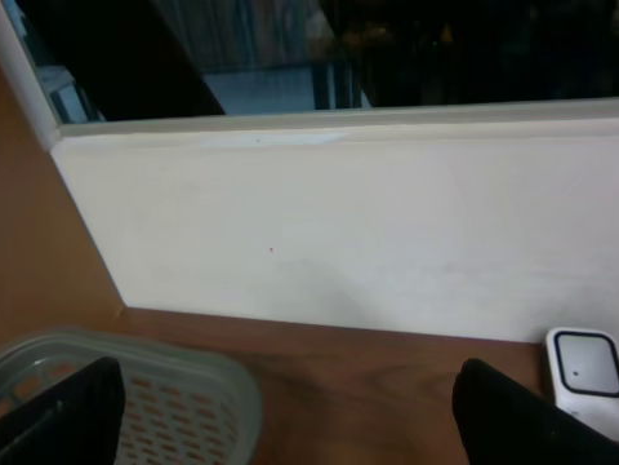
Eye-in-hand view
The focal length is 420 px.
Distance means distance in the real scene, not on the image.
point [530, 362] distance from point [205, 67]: 659 millimeters
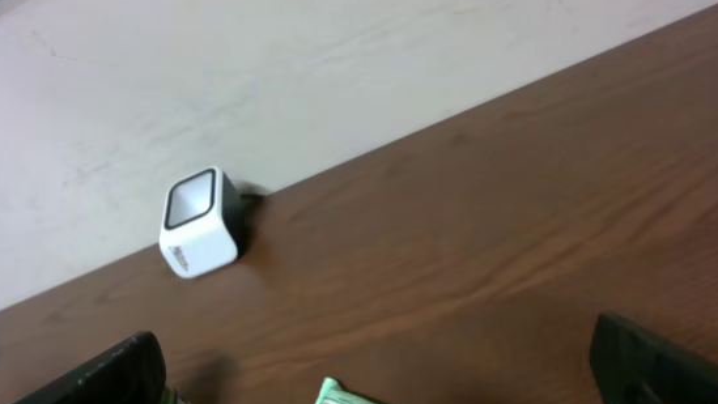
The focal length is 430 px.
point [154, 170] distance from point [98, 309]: 203 millimeters
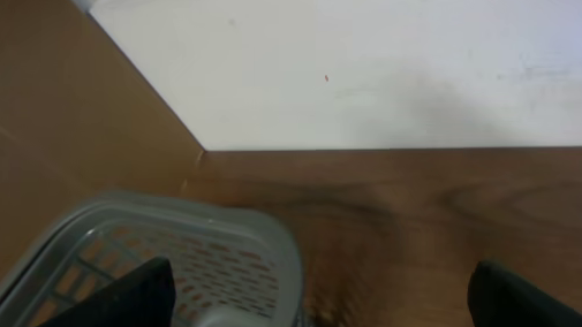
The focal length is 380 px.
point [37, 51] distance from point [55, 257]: 312 millimeters
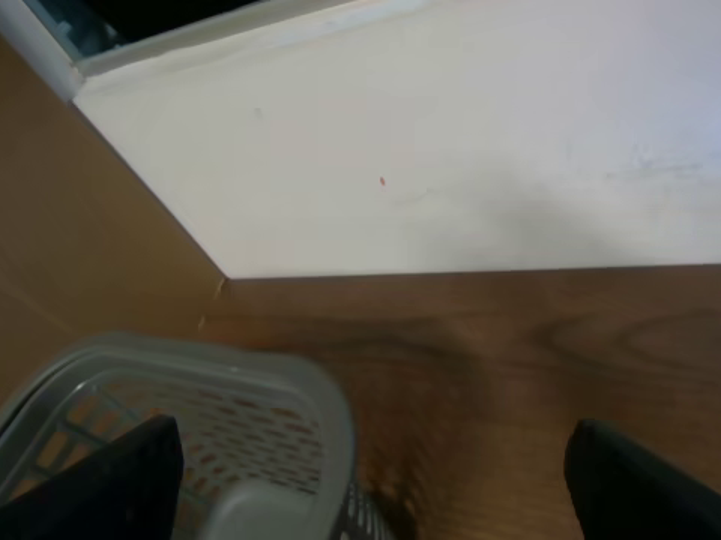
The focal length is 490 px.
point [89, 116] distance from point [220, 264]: 292 millimeters
